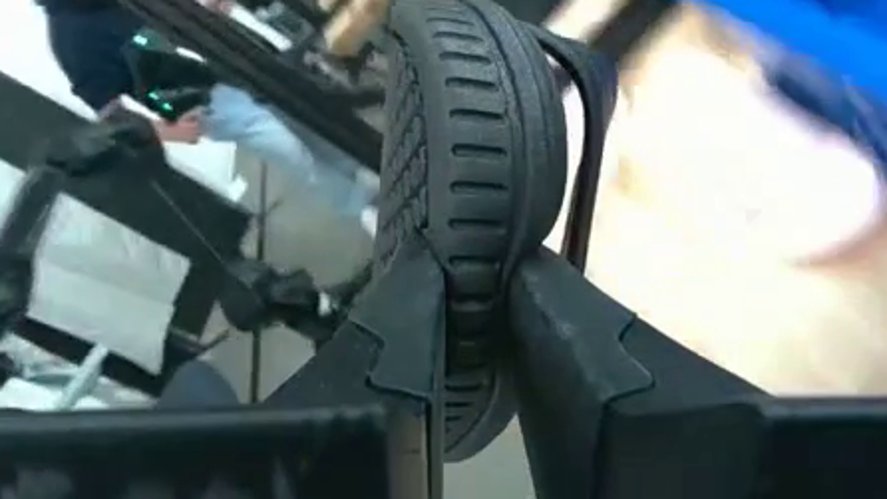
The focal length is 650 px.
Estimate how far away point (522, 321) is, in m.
0.09
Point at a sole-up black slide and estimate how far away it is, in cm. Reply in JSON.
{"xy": [474, 136], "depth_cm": 9.8}
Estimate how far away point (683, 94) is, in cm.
63.0
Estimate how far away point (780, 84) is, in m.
0.48
